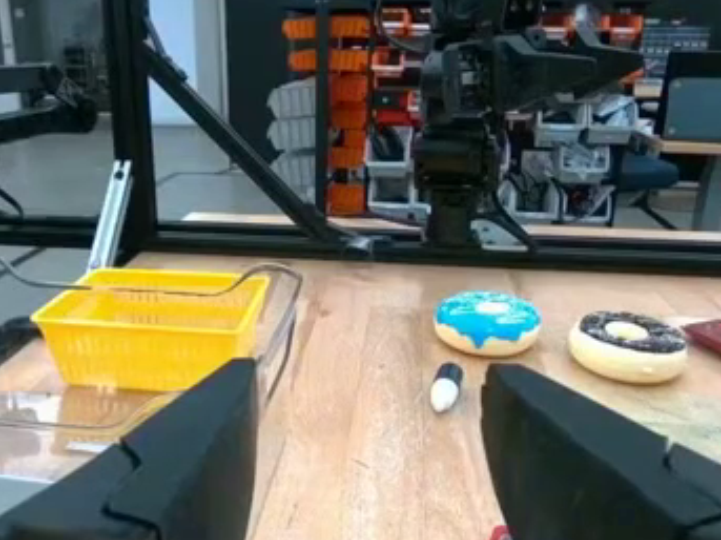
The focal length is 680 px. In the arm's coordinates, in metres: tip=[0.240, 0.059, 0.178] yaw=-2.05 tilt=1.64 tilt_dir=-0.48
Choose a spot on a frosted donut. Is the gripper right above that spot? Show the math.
Frosted donut: pixel (488, 320)
Spot straight below the gripper: below the image
Error right in the image ≈ 0.135 m
Error up in the image ≈ 0.402 m
Image right, in the arm's axes = (cos(yaw), sin(yaw)) = (cos(-2.05), sin(-2.05)) = (-0.461, -0.887)
Image up, in the arm's axes = (-sin(yaw), cos(yaw)) = (0.887, -0.461)
Move = error right × image right + error up × image up = 0.135 × (-0.461, -0.887) + 0.402 × (0.887, -0.461) = (0.294, -0.305) m
Target = tip + move = (0.240, 0.059) + (0.294, -0.305) = (0.534, -0.246) m
Distance to move = √(0.294² + (-0.305)²) = 0.424 m
Lined up (within 0.02 m)? 0.424 ≥ 0.02, so no
